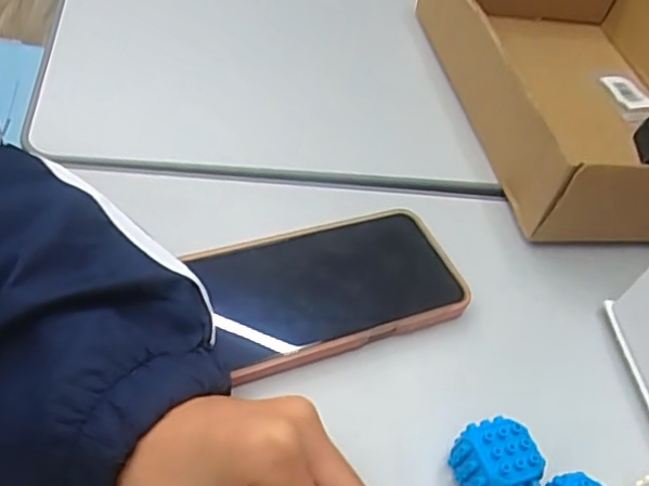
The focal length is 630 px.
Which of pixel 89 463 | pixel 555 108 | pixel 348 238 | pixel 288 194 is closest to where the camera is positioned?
pixel 89 463

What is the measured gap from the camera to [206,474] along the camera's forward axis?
0.223m

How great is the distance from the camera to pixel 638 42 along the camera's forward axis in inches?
24.55

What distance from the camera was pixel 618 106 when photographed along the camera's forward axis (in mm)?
560

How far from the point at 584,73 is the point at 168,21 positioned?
31.30 inches

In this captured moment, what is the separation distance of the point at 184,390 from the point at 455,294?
0.180 meters

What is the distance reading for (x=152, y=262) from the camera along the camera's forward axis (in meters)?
0.316

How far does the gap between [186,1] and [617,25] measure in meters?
0.743

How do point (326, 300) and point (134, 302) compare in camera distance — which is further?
point (326, 300)

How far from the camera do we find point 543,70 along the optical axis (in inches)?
24.71

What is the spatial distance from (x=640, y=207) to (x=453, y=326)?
156 mm

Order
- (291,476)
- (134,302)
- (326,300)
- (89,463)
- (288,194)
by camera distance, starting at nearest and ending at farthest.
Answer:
(291,476) < (89,463) < (134,302) < (326,300) < (288,194)

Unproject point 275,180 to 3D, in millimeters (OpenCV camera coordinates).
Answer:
(-33, -41, 425)

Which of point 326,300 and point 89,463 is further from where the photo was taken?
point 326,300

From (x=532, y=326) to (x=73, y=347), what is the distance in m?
0.276

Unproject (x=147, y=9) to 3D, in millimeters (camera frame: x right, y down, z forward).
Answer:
(-310, -406, 1139)

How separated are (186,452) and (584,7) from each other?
600 mm

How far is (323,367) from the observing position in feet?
1.089

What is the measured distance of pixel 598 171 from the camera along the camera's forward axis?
15.02 inches

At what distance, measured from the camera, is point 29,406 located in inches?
9.92

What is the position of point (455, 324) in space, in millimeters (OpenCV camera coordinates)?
(78, 50, 373)

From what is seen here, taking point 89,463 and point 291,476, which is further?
point 89,463

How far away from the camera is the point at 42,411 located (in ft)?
0.814
